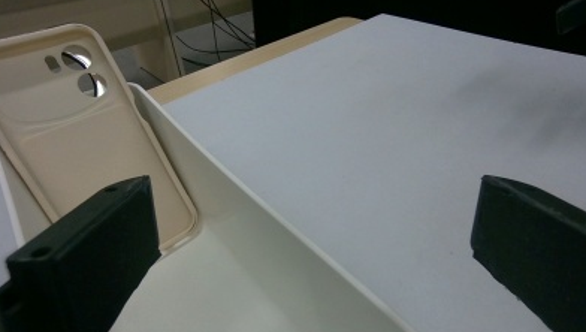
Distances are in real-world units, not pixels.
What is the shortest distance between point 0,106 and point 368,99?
13.93 inches

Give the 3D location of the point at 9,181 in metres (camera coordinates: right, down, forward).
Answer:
(-0.153, 0.008, 0.171)

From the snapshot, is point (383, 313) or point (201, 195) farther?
point (201, 195)

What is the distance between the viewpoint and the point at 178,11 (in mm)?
1577

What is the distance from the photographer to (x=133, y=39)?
1532 millimetres

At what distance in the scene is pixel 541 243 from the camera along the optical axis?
0.234ft

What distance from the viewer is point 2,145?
0.637 ft

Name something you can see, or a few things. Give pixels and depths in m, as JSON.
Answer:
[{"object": "case", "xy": [68, 124], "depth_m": 0.217}, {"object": "bin wall", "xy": [271, 231], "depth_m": 0.157}]

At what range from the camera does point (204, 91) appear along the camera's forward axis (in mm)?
434

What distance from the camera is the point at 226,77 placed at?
1.694ft

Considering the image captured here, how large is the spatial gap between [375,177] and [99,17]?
5.146ft

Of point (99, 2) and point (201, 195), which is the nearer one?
point (201, 195)

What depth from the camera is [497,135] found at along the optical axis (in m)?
0.346

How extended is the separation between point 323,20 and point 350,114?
1.240 m

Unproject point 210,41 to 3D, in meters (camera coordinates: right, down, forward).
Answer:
(-0.577, -0.867, 2.230)

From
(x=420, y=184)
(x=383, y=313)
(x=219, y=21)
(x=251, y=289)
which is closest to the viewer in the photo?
(x=383, y=313)

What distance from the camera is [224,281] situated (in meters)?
0.225

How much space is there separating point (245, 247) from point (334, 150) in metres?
0.167
